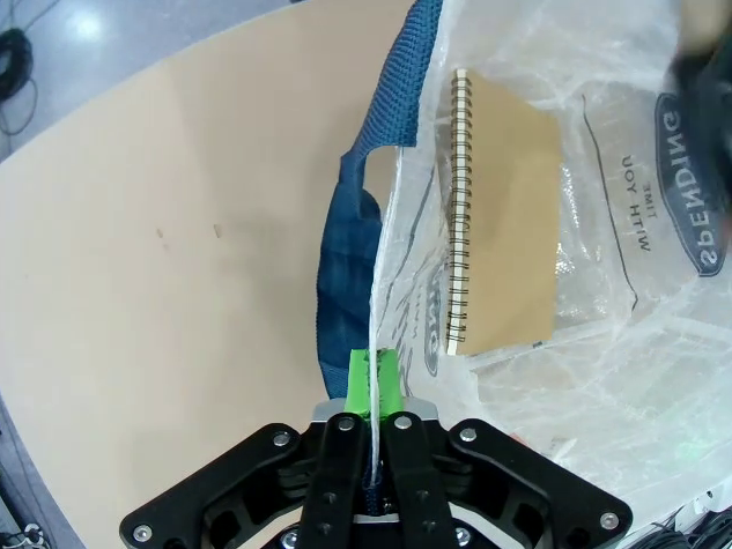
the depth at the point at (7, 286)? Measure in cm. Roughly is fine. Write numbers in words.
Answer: Thirty-six centimetres.
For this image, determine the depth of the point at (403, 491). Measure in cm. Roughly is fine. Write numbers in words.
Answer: Eight centimetres.
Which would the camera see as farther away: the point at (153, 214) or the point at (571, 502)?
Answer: The point at (153, 214).
